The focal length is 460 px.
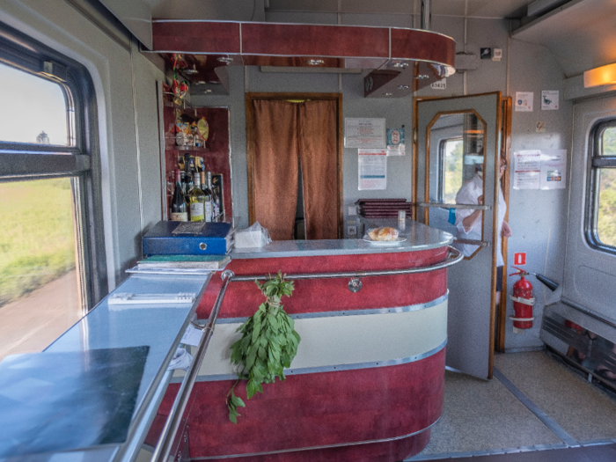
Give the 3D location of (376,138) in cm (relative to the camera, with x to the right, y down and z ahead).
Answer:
(65, -89, 437)

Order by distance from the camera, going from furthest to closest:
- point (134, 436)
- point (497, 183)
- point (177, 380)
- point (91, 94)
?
1. point (497, 183)
2. point (177, 380)
3. point (91, 94)
4. point (134, 436)

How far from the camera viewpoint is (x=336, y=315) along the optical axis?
2590 mm

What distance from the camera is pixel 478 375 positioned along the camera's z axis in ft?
13.0

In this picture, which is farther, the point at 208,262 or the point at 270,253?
the point at 270,253

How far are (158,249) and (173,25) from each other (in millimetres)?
1262

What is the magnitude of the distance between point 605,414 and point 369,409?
2.01 metres

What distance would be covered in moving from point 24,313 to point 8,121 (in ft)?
2.04

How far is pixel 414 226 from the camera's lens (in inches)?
136

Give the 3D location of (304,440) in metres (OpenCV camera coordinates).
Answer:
(-0.02, 1.21, 2.63)

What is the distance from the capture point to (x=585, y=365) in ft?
12.9

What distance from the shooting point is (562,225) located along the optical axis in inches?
180

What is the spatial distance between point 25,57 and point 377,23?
3441 millimetres

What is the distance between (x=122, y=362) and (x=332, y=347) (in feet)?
5.73

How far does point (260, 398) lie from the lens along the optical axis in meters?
2.57

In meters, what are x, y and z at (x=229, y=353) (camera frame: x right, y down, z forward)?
(-0.43, 0.67, 2.50)

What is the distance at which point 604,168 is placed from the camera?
13.4ft

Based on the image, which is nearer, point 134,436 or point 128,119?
point 134,436

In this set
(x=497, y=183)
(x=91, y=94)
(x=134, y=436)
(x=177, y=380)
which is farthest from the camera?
(x=497, y=183)

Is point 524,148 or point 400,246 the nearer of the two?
point 400,246

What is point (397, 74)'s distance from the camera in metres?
3.39

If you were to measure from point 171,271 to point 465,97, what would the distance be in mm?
3042

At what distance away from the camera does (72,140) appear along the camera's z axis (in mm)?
1845
